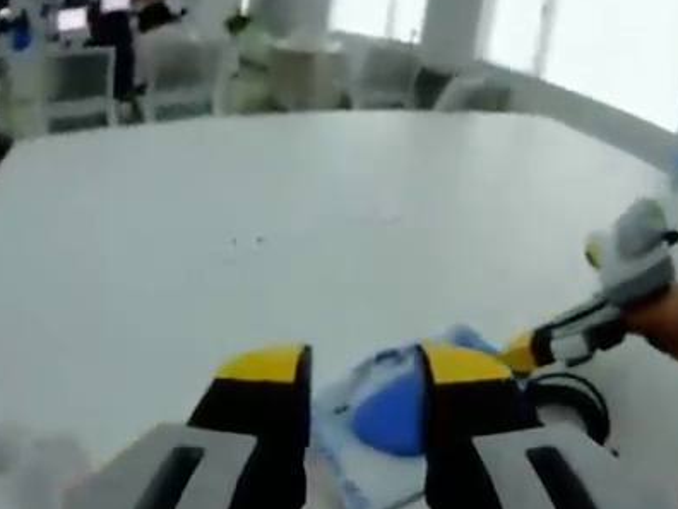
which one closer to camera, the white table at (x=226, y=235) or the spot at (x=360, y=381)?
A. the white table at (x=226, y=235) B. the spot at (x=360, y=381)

B. the spot at (x=360, y=381)

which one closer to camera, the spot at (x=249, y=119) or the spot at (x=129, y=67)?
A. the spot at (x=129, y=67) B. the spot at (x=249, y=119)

B. the spot at (x=249, y=119)

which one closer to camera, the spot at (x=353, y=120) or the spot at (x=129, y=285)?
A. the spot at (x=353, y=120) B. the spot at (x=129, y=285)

B. the spot at (x=129, y=285)

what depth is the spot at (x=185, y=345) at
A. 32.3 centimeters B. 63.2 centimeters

A. 32.3 centimeters

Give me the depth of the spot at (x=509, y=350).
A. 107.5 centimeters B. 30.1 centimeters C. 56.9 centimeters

B. 30.1 centimeters

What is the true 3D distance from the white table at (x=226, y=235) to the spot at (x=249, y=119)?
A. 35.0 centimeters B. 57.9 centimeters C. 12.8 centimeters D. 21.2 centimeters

B. 57.9 centimeters

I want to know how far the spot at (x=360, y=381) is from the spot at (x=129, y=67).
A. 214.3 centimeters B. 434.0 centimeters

A. 214.3 centimeters

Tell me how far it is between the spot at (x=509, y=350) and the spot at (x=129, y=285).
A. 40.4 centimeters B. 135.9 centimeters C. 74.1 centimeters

A. 40.4 centimeters

